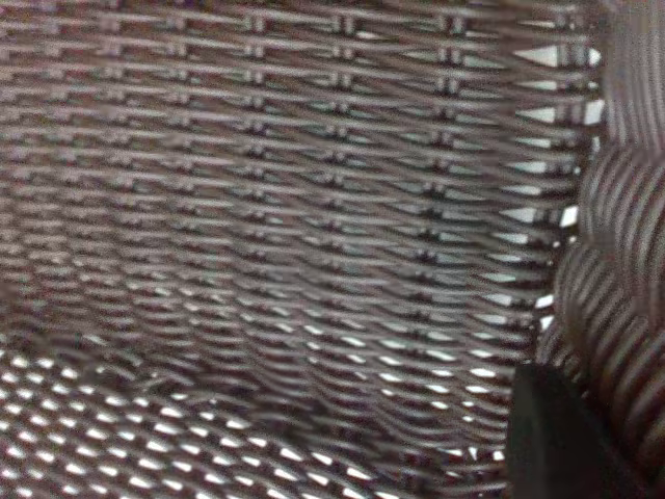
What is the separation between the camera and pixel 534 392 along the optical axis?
0.367 feet

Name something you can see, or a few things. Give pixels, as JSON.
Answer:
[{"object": "basket", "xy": [260, 230]}]

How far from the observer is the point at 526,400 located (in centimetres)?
11.3

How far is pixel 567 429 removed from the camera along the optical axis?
99 millimetres

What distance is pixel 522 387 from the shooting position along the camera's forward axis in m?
0.117

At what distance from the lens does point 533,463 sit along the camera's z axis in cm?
9.6
